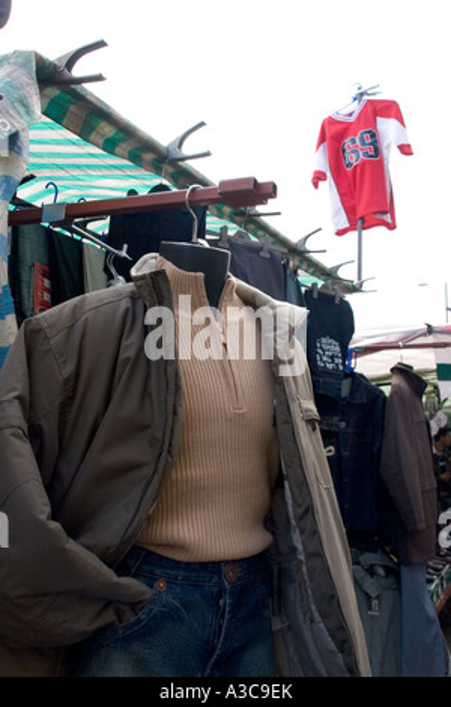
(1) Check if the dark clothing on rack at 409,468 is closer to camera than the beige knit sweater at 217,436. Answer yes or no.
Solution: no
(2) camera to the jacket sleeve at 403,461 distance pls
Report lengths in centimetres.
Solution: ~267.8 cm
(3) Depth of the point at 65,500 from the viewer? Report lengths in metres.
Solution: ~1.260 m
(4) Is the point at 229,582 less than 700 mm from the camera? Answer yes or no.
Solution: no
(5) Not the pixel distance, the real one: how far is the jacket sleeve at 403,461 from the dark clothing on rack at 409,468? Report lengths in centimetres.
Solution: ~3.5 cm
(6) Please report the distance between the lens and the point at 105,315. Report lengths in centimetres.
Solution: ~133.4 cm
